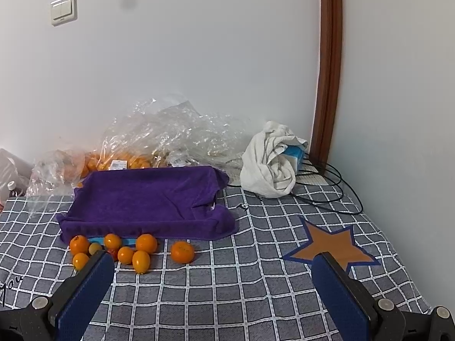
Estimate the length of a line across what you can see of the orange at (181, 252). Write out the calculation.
Physical size ≈ 4.0 cm
Edge pixels: (170, 252), (194, 252)
Apparent size = 194 − 170 = 24 px
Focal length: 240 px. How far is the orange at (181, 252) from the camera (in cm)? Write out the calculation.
Depth = focal length × physical size ÷ apparent size = 240 × 4.0 ÷ 24 = 40.0 cm
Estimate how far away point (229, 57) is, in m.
0.615
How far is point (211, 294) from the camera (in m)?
0.344
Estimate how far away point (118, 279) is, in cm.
36.2
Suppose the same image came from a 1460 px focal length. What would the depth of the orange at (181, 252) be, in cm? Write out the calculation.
Depth = focal length × physical size ÷ apparent size = 1460 × 4.0 ÷ 24 = 243.3 cm
